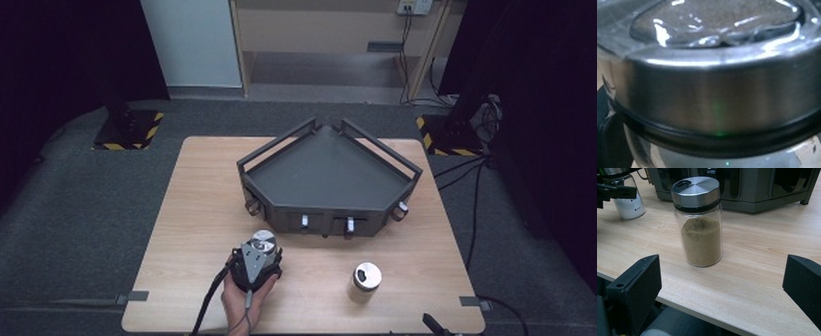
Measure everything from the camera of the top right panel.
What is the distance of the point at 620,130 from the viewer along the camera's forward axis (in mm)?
80

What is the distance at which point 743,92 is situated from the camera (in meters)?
0.055

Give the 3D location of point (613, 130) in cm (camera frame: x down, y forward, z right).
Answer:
(1.2, 7.5, -2.5)

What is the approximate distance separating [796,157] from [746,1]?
0.122ft

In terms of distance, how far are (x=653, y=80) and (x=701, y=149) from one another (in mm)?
18

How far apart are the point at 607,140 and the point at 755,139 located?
0.037 meters

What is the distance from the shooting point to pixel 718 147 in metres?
0.061

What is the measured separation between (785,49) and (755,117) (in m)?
0.015

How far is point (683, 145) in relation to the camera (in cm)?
6.3

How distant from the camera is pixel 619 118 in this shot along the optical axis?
78mm

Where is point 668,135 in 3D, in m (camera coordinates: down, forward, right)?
(0.011, 0.063, -0.009)

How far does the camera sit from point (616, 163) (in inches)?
3.08

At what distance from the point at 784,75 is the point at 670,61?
0.070ft

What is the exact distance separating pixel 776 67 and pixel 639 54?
0.085 ft

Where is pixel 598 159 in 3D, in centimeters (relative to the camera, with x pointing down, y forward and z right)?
(1.9, 7.3, -2.7)

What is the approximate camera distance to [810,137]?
0.214ft

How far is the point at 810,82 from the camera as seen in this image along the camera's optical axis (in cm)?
5.7

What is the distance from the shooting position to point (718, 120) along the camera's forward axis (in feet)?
0.190
